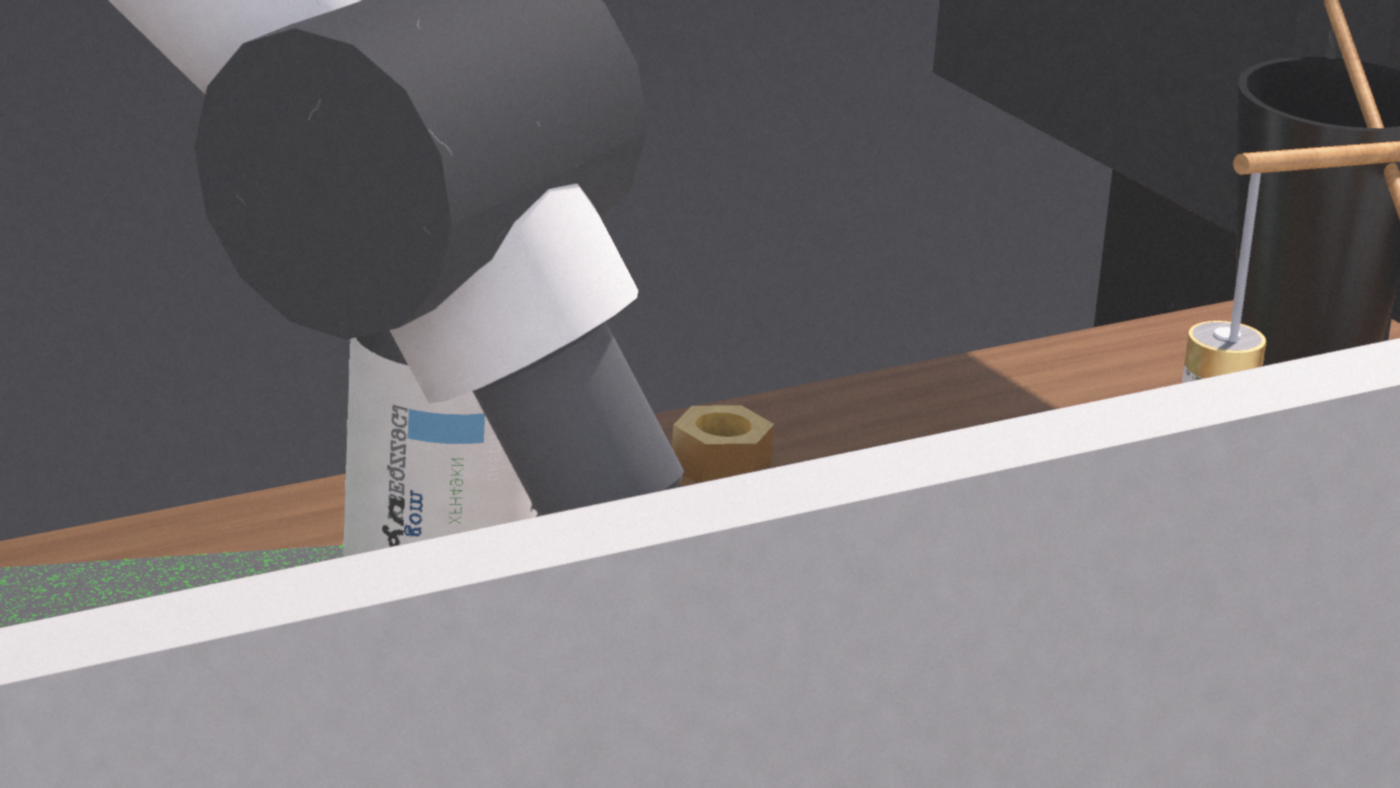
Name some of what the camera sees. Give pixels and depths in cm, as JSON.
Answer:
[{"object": "cup", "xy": [1317, 214], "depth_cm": 143.2}]

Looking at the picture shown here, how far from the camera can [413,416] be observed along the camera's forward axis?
1.428 meters

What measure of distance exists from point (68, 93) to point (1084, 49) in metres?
2.255

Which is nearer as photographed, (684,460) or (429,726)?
(429,726)

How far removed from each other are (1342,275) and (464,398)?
1.068ft

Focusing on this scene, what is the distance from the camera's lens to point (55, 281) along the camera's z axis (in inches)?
136.54

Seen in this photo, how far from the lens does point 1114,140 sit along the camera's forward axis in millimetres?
1781

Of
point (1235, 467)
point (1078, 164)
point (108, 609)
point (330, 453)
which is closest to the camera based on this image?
point (108, 609)

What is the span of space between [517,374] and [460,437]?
28.0 centimetres

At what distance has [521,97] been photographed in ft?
3.710

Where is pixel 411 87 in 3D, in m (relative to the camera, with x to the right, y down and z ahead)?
(-0.081, -0.086, 1.098)

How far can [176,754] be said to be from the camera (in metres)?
0.740

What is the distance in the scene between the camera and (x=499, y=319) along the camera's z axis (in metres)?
1.137

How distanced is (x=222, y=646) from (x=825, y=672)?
14.4 centimetres

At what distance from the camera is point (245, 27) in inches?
45.11

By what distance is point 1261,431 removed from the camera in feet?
2.825

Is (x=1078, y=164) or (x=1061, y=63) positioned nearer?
(x=1061, y=63)

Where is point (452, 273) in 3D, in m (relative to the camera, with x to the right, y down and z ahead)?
(-0.070, -0.034, 1.118)
